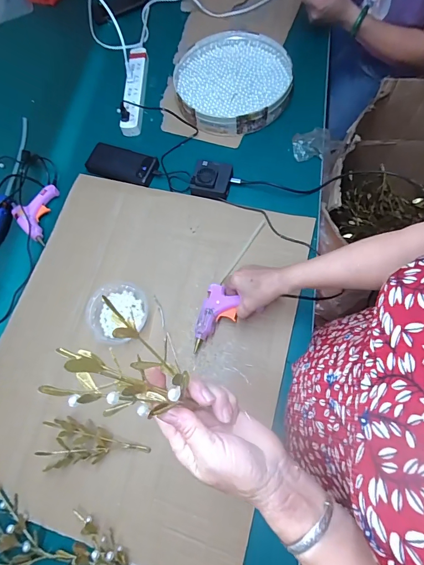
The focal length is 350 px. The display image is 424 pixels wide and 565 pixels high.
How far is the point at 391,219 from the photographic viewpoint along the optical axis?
1.061 m

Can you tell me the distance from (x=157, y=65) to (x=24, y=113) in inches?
15.18

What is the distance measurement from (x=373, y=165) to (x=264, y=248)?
59.1cm

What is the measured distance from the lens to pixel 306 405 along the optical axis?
0.419 meters

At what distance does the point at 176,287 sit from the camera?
2.171 feet

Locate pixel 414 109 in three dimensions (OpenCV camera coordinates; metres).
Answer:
(0.514, -0.442, 0.880)

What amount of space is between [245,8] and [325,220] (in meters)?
0.690

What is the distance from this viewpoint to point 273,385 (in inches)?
23.34

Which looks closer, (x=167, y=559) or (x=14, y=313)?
(x=167, y=559)

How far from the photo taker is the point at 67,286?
0.714 m

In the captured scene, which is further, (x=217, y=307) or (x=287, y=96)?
(x=287, y=96)

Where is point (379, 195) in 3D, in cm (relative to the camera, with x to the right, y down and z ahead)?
(50.6, -26.5, 105.6)

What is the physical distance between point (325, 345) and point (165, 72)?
82.2cm

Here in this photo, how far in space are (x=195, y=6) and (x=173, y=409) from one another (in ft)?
3.756

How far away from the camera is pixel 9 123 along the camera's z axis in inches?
35.29

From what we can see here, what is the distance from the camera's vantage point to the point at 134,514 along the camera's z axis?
551 mm

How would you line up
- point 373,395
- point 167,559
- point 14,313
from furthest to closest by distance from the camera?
point 14,313, point 167,559, point 373,395

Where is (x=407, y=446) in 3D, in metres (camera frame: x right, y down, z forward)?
(0.123, 0.103, 0.231)

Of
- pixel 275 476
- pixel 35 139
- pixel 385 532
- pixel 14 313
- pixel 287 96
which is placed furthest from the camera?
pixel 35 139

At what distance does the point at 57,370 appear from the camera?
0.681 m

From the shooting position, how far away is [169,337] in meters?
0.628

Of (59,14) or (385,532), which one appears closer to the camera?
(385,532)

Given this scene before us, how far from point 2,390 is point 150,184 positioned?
1.624 feet
